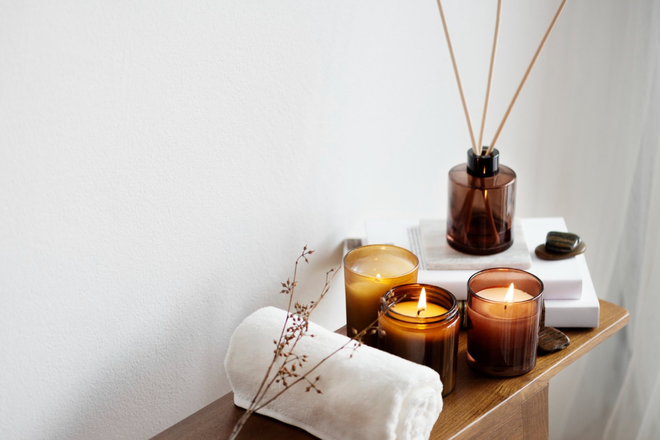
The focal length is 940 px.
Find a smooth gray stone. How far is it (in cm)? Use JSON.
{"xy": [558, 255], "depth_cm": 100.6}
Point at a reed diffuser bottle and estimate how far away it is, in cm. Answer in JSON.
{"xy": [481, 204], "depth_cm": 98.6}
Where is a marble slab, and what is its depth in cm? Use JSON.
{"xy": [465, 260], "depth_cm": 99.0}
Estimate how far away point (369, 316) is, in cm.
90.8
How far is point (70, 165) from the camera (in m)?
0.816
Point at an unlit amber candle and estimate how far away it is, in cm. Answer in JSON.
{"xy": [374, 282], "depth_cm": 89.7}
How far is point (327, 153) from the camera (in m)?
1.029
